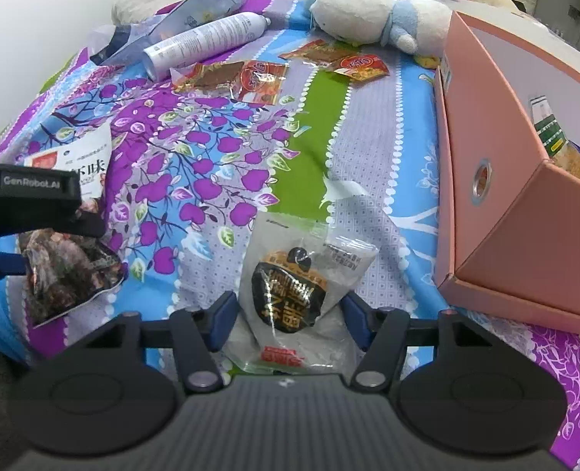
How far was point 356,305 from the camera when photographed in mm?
108

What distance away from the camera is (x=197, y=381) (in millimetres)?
56

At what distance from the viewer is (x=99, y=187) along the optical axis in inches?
8.53

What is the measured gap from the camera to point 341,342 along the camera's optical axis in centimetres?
12.0

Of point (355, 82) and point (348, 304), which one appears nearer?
point (348, 304)

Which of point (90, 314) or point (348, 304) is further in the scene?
point (90, 314)

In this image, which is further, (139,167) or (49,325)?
(139,167)

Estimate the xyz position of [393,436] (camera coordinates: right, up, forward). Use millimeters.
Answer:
(18, -36, 39)

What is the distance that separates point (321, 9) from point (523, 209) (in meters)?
0.41

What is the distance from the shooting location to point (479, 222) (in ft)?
0.40

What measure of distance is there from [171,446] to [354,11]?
0.45 meters

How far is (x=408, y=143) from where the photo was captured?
24.4 cm

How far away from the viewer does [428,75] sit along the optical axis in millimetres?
323

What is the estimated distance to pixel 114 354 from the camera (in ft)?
0.19

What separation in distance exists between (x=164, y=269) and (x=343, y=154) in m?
0.17

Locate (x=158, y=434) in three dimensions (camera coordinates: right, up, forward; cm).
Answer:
(-2.4, -3.6, 3.8)

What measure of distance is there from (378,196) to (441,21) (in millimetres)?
310

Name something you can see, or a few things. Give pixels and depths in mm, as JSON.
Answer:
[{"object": "bed", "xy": [379, 117], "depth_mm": 267}, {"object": "grey snack pouch", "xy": [298, 282], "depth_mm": 124}]
